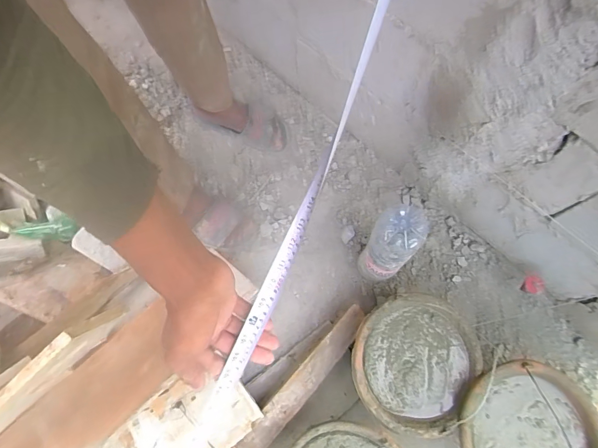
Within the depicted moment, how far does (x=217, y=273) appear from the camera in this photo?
1.267ft

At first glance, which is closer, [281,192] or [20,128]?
[20,128]

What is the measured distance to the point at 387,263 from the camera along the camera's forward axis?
759mm

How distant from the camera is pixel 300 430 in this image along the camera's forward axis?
33.81 inches

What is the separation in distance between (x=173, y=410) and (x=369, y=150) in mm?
763

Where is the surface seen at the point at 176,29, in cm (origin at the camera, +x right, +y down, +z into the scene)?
(-22.7, -36.0, 71.6)

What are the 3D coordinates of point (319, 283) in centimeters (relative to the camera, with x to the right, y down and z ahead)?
(5.2, 14.9, 97.6)

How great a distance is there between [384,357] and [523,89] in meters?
0.538

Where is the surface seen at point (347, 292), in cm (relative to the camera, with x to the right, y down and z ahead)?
(12.1, 16.8, 95.3)

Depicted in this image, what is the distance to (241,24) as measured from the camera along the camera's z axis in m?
1.046

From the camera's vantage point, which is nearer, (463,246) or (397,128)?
(397,128)

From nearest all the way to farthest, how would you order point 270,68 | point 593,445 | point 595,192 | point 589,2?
point 589,2 < point 595,192 < point 593,445 < point 270,68

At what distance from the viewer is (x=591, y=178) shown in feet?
2.050

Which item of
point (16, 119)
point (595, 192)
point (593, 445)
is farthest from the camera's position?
point (593, 445)

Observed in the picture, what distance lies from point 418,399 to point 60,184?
733 mm

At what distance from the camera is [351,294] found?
0.949 meters

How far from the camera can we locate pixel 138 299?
85.0 cm

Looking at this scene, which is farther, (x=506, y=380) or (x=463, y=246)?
(x=463, y=246)

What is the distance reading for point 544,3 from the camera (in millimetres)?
463

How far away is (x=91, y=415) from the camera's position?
718 millimetres

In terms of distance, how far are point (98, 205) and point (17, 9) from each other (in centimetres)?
13.5

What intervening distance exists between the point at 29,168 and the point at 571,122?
26.36 inches

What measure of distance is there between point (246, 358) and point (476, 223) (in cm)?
70.7
